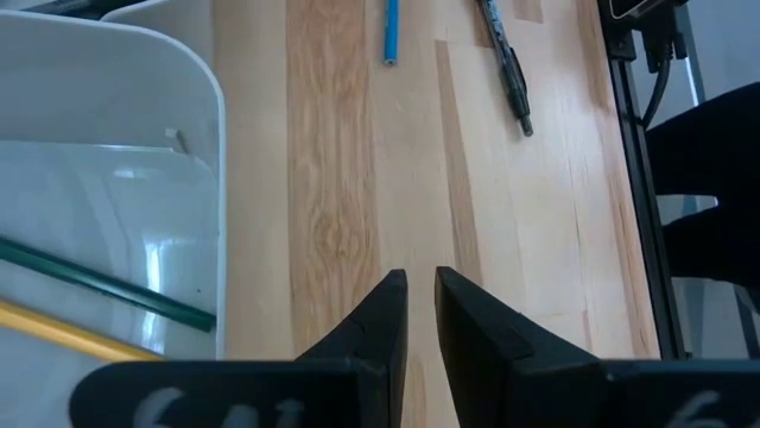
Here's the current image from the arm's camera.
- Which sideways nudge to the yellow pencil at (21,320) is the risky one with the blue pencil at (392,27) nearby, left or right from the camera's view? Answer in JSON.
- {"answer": "right"}
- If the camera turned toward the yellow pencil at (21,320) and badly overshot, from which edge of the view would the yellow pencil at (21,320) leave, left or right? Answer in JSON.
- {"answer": "right"}
